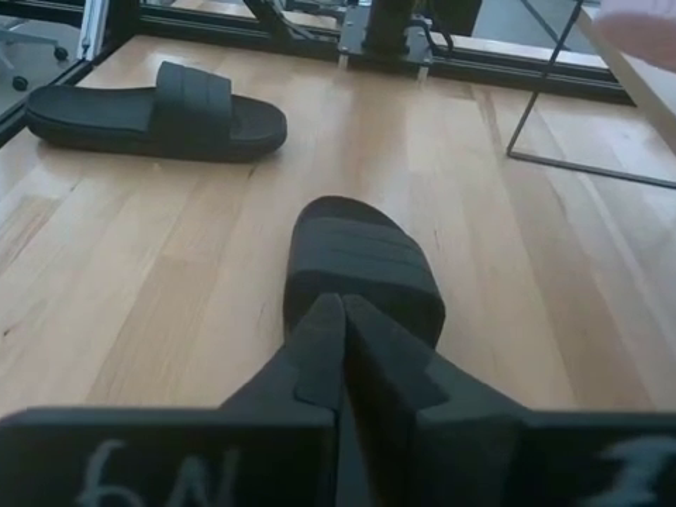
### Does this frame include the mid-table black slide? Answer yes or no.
yes

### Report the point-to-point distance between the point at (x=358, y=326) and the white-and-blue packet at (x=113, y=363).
white-and-blue packet not visible

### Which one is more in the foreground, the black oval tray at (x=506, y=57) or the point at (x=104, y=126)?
not in view

